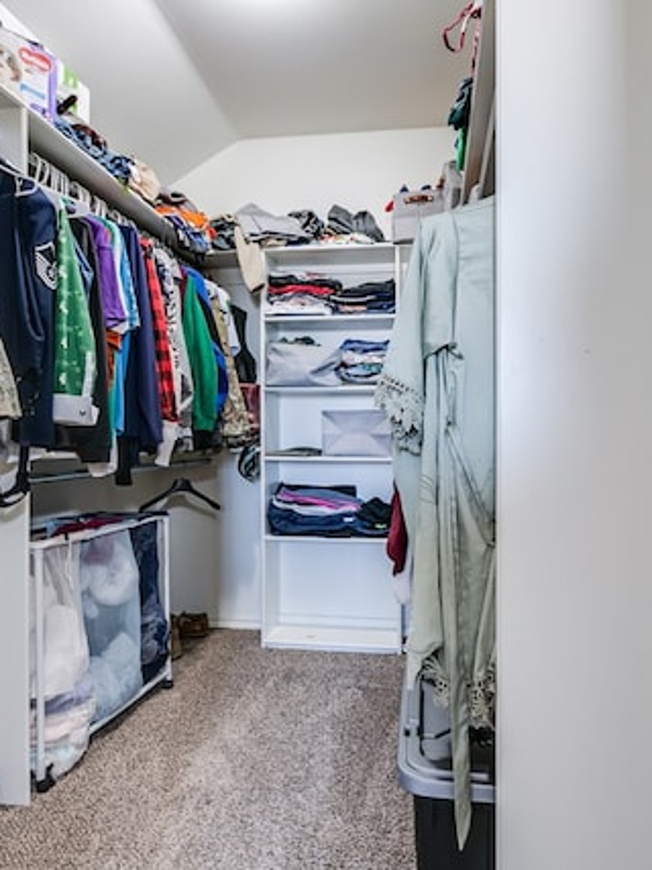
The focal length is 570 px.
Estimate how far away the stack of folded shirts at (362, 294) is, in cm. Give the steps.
Edge pixels: (330, 299), (395, 297)
Actual span ≈ 30.9 cm
Apparent span = √((395 − 330)² + (299 − 297)²) = 65 px
Depth = focal length × actual span / apparent span = 570 × 30.9 / 65 = 271.0 cm
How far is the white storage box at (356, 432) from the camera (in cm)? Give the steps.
Edge pixels: (321, 432), (391, 432)
Actual span ≈ 34.4 cm
Apparent span = 391 − 321 = 70 px
Depth = focal length × actual span / apparent span = 570 × 34.4 / 70 = 280.1 cm
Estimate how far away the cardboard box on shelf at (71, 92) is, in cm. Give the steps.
Edge pixels: (58, 60), (89, 123)
Actual span ≈ 22.0 cm
Apparent span = √((89 − 58)² + (123 − 60)²) = 70 px
Depth = focal length × actual span / apparent span = 570 × 22.0 / 70 = 179.1 cm
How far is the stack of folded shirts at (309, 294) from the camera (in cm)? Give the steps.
Edge pixels: (266, 289), (343, 289)
Actual span ≈ 36.3 cm
Apparent span = 343 − 266 = 77 px
Depth = focal length × actual span / apparent span = 570 × 36.3 / 77 = 268.7 cm
